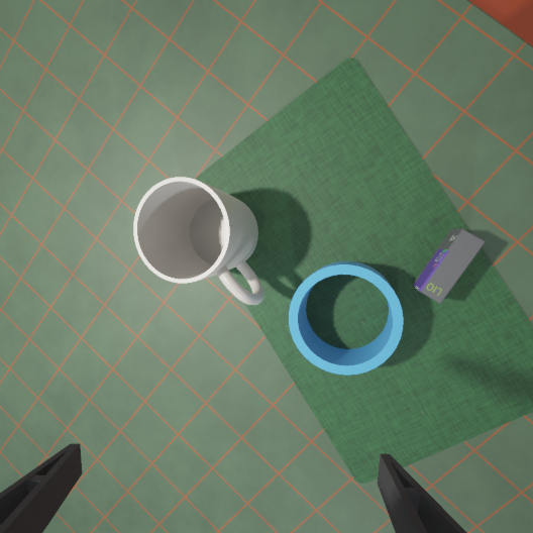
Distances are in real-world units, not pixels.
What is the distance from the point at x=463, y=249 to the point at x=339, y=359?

Roughly 5.2 in

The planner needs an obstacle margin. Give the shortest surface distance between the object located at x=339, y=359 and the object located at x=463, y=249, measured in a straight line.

Roughly 0.7 in

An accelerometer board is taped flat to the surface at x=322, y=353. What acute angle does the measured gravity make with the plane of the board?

Roughly 1°

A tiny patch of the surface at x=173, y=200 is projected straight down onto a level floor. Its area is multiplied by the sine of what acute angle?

Roughly 2°

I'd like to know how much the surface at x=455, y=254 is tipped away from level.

Roughly 0°

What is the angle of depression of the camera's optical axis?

Roughly 75°

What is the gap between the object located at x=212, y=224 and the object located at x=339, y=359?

Roughly 1.0 in

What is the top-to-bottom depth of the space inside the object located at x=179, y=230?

Roughly 3.4 in

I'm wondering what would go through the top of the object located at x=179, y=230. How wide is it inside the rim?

Roughly 2.9 in

